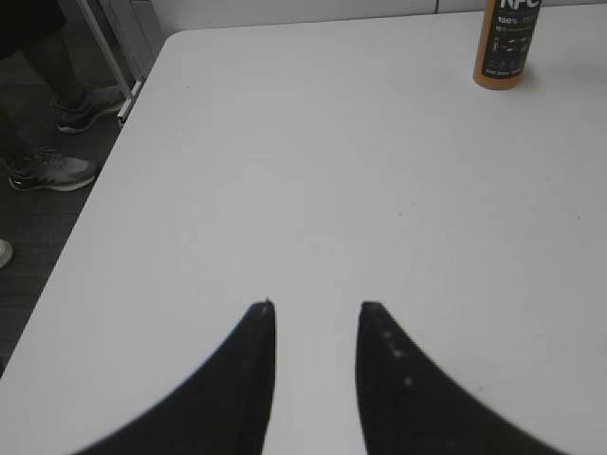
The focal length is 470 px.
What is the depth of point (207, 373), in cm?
8.4
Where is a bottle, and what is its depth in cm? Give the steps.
Position in the image: (508, 23)
Edges: (480, 38), (528, 46)
Span in the image = √((528 − 480)² + (46 − 38)²) = 49 px
Real span ≈ 4.9 cm
Depth = focal length × real span / span in the image = 470 × 4.9 / 49 = 47.0 cm
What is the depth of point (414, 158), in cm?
45.7
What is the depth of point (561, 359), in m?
0.318
